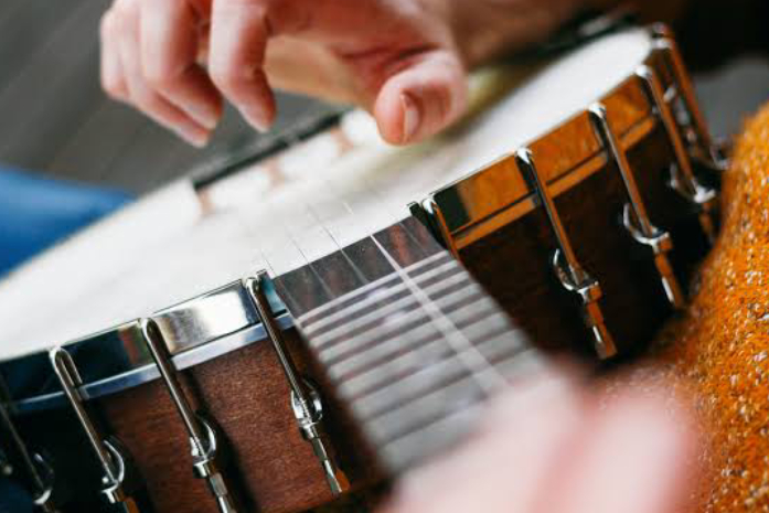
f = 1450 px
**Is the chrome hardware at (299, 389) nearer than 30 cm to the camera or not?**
No.

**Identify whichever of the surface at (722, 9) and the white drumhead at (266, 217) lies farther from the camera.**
The surface at (722, 9).

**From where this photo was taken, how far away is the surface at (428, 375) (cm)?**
36.3 cm.

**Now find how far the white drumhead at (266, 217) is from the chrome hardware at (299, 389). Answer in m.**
0.121 m.

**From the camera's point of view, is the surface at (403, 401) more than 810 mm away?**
No.

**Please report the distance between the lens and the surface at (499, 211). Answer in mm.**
444 mm.

